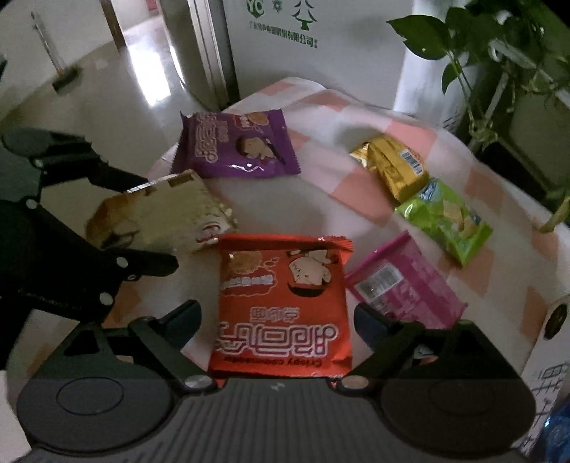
Operator: Can you see whether pixel (369, 287) or pixel (233, 93) is farther from the camera?
Robot: pixel (233, 93)
Operator: Can you see whether pixel (445, 267) or pixel (344, 149) is farther from the camera?
Robot: pixel (344, 149)
Operator: Can you see whether pixel (332, 110) or pixel (203, 312) is farther from the camera?
Robot: pixel (332, 110)
Operator: Estimate the true distance between pixel (203, 312) and pixel (332, 110).
Robot: about 10.1 inches
